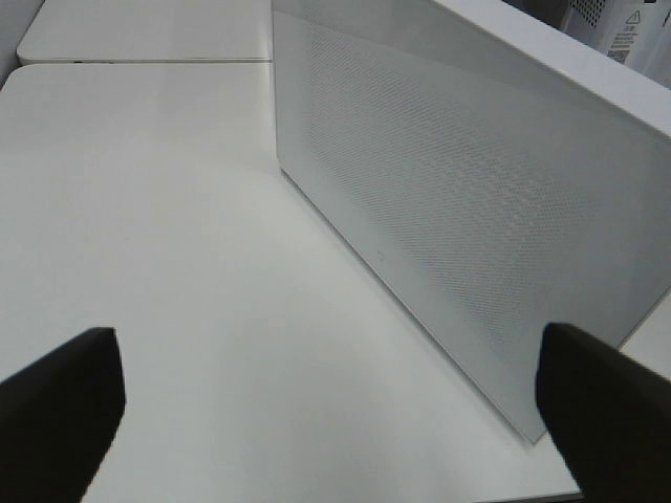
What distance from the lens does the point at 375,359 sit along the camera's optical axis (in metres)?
0.406

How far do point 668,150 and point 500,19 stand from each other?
106mm

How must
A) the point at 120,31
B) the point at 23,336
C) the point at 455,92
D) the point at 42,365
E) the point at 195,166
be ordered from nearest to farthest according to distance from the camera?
the point at 42,365, the point at 455,92, the point at 23,336, the point at 195,166, the point at 120,31

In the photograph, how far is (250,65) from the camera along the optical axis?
2.287 ft

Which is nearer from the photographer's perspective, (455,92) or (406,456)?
(455,92)

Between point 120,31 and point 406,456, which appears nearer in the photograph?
point 406,456

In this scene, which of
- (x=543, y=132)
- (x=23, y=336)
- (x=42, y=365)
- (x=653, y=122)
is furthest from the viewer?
(x=23, y=336)

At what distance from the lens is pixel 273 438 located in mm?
363

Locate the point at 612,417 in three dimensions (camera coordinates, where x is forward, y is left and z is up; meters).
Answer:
(0.094, -0.050, -0.034)

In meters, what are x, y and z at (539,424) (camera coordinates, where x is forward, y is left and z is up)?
(0.342, -0.135, -0.129)

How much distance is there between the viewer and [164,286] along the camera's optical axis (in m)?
0.448

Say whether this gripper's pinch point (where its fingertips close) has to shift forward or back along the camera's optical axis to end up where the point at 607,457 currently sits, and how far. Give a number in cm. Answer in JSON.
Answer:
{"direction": "back", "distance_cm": 2.5}

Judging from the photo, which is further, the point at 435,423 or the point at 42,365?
the point at 435,423

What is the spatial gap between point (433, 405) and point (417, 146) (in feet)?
0.625

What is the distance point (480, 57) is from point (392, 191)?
0.134m

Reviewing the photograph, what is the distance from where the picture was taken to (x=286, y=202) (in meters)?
0.521

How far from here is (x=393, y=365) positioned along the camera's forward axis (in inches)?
15.87

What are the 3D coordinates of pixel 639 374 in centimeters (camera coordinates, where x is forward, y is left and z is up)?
(9.3, -5.5, -2.6)

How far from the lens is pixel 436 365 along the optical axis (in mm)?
404

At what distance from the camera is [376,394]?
38.7 cm

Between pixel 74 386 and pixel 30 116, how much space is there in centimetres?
61.5

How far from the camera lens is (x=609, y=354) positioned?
3.94 inches

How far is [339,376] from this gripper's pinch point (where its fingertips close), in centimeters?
28.6

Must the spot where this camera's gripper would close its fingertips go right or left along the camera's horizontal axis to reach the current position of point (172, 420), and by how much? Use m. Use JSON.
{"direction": "left", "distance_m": 0.114}

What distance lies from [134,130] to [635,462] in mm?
598

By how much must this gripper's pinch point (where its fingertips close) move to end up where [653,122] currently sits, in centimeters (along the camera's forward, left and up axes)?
(8.4, -12.6, 7.4)

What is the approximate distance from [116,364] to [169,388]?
29.1 cm
